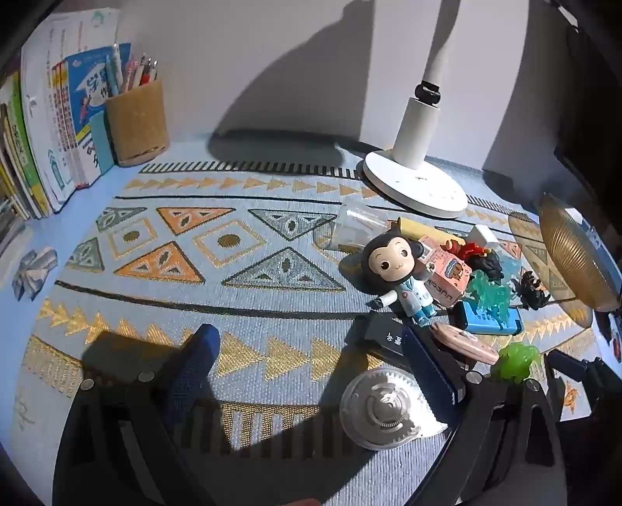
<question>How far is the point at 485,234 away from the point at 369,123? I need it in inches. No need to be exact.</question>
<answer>I get 10 in.</answer>
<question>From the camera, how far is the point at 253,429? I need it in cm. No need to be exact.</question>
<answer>The camera is 10 cm from the point at 253,429.</answer>
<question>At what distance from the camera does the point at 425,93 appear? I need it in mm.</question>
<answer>228 mm.</answer>
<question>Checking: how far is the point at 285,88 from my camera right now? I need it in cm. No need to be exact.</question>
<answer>I'd estimate 29 cm.</answer>
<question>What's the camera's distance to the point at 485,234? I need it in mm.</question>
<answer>Depth: 203 mm.</answer>
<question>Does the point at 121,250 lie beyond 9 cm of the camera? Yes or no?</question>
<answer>yes</answer>
